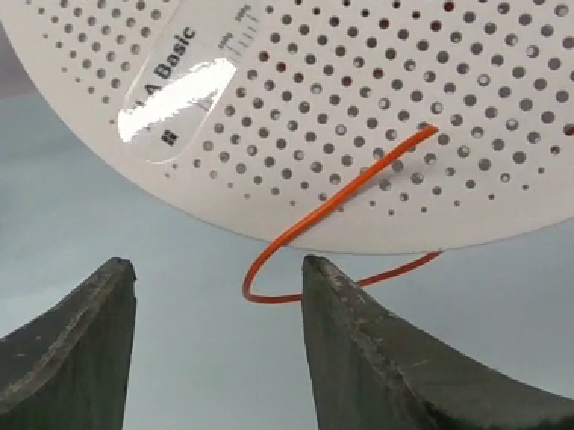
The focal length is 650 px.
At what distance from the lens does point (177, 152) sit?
14.6cm

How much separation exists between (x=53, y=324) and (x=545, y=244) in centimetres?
47.3

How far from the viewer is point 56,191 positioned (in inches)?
21.12

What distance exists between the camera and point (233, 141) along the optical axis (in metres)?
0.14

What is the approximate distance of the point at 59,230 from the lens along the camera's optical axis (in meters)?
0.50

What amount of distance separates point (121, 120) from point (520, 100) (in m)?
0.09

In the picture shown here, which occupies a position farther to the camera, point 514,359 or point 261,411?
point 514,359

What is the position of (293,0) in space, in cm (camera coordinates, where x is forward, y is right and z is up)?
(14.0, 0.1, 4.6)

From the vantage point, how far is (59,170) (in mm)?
559

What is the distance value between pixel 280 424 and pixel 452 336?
0.430ft

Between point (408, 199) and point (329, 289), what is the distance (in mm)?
30

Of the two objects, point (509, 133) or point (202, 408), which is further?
point (202, 408)

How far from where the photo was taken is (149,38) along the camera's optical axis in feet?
0.48

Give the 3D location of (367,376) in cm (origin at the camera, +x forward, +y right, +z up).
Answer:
(8.6, 1.0, -2.1)

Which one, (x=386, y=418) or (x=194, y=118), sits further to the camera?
(x=194, y=118)

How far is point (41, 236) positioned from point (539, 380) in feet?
1.19

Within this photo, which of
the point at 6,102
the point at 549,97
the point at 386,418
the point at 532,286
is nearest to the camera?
the point at 386,418

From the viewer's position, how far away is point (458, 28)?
13.5cm

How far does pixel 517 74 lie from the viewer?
135mm

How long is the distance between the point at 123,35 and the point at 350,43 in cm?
5.2

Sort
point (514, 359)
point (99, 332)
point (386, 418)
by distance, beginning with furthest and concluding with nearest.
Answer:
point (514, 359)
point (99, 332)
point (386, 418)

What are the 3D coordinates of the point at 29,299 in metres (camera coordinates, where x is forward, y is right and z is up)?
(0.446, -0.183, -0.060)

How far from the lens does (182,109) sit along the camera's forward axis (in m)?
0.15
